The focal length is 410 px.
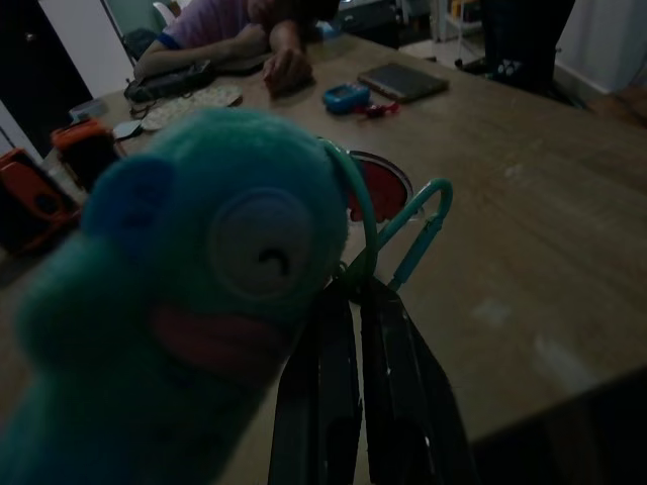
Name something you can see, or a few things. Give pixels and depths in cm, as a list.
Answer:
- keys (203, 294): 8.3 cm

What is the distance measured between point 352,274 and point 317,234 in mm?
21

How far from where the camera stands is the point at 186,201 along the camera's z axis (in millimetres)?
81

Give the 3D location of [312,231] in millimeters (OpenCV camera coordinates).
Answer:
(-2, -2, 85)

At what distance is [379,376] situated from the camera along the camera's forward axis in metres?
0.07

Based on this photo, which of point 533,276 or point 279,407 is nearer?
point 279,407

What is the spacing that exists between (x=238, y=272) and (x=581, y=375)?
19.3 centimetres

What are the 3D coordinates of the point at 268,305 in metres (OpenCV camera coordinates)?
(-0.012, 0.013, 0.087)

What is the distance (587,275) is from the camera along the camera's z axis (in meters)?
0.25

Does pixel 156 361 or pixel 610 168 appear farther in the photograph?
pixel 610 168

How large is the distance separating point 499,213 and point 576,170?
8.1 cm

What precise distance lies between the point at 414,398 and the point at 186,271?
1.91 inches

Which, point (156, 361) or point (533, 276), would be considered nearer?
point (156, 361)

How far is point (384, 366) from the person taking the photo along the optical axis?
2.89 inches

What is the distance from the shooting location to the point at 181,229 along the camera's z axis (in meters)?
0.08

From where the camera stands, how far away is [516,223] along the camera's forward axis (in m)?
0.30

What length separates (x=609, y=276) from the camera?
0.791ft

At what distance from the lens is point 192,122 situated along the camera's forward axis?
0.09m
